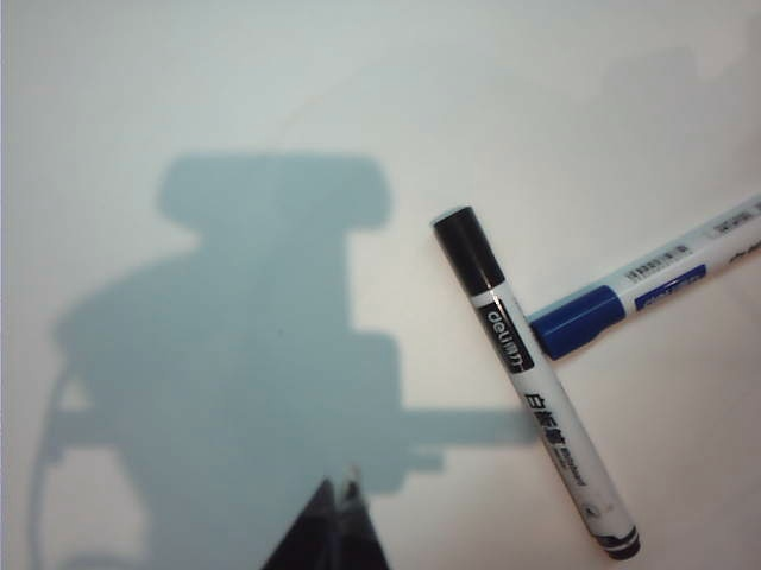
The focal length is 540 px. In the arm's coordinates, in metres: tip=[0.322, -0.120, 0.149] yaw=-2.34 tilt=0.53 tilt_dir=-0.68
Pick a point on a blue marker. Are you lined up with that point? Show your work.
Blue marker: pixel (572, 321)
Where the gripper would land: (382, 389)
Offset right in the picture ≈ 0.069 m
Offset up in the picture ≈ 0.029 m
Picture right, in the arm's axes = (cos(yaw), sin(yaw)) = (cos(-2.34), sin(-2.34)) = (-0.696, -0.718)
Picture up, in the arm's axes = (-sin(yaw), cos(yaw)) = (0.718, -0.696)
Move = offset right · picture right + offset up · picture up = 0.069 · (-0.696, -0.718) + 0.029 · (0.718, -0.696) = (-0.027, -0.070) m
Target = tip + move = (0.322, -0.120) + (-0.027, -0.070) = (0.295, -0.190) m
Length of the move = √((-0.027)² + (-0.070)²) = 0.075 m
Lined up (within 0.02 m)? 0.075 ≥ 0.02, so no
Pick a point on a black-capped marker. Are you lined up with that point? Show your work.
Black-capped marker: pixel (460, 236)
Where the gripper would land: (382, 389)
Offset right in the picture ≈ 0.028 m
Offset up in the picture ≈ 0.059 m
Picture right, in the arm's axes = (cos(yaw), sin(yaw)) = (cos(-2.34), sin(-2.34)) = (-0.696, -0.718)
Picture up, in the arm's axes = (-sin(yaw), cos(yaw)) = (0.718, -0.696)
Move = offset right · picture right + offset up · picture up = 0.028 · (-0.696, -0.718) + 0.059 · (0.718, -0.696) = (0.023, -0.061) m
Target = tip + move = (0.322, -0.120) + (0.023, -0.061) = (0.345, -0.181) m
Length of the move = √(0.023² + (-0.061)²) = 0.065 m
Lined up (within 0.02 m)? 0.065 ≥ 0.02, so no
